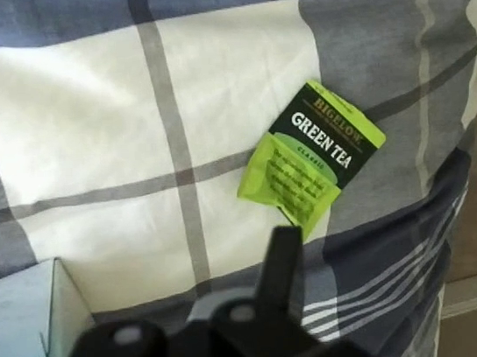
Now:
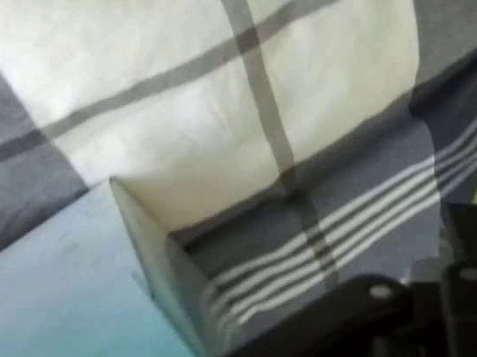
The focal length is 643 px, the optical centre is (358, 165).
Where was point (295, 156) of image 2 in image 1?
[212, 271]
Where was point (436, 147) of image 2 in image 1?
[339, 290]
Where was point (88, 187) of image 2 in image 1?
[37, 261]
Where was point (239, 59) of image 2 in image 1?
[175, 189]
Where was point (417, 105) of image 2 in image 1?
[329, 252]
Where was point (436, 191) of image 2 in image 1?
[336, 329]
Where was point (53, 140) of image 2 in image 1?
[19, 220]
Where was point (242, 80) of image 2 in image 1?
[175, 204]
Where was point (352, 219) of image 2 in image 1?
hidden
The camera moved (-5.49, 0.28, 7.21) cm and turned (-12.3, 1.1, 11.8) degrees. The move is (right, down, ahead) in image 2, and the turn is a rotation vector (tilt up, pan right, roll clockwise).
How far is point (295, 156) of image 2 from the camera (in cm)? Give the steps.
Match in image 1: (212, 271)
Lens distortion: small
Without the rotation = (212, 271) rotated by (12.3, -1.1, -11.8) degrees = (212, 162)
Disparity in x = 212 - 295 = -83 px
Pixels from centre = 212 - 358 = -146 px
Depth = (focal length × move right - pixels from centre × move ahead) / disparity = (643 × (-5.49) - (-146) × 7.21) / (-83) = (-3530.07 - (-1052.66)) / (-83) = -2477.41 / (-83) = 29.8 cm
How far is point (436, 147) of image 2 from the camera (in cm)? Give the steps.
Match in image 1: (339, 290)
Lens distortion: small
Without the rotation = (339, 290) rotated by (12.3, -1.1, -11.8) degrees = (339, 154)
Disparity in x = 339 - 436 = -97 px
Pixels from centre = 339 - 358 = -19 px
Depth = (focal length × move right - pixels from centre × move ahead) / disparity = (643 × (-5.49) - (-19) × 7.21) / (-97) = (-3530.07 - (-136.99)) / (-97) = -3393.08 / (-97) = 35.0 cm
